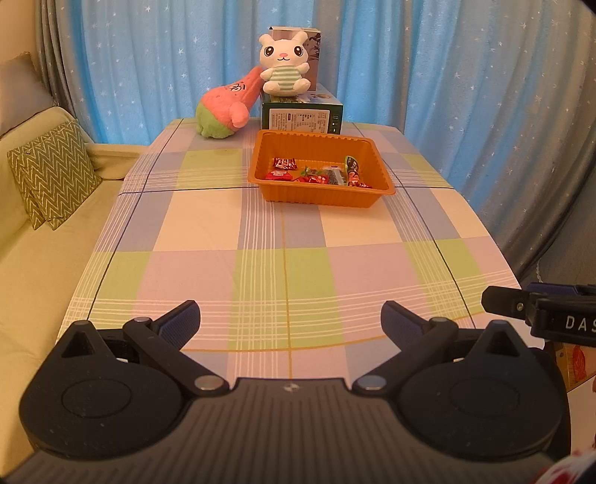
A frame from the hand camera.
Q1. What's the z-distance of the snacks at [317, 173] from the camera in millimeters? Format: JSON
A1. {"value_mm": 591}

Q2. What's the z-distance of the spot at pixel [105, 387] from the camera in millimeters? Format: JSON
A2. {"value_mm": 49}

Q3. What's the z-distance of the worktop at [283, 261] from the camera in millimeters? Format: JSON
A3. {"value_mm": 435}

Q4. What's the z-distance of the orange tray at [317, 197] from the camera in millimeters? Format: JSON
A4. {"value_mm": 523}

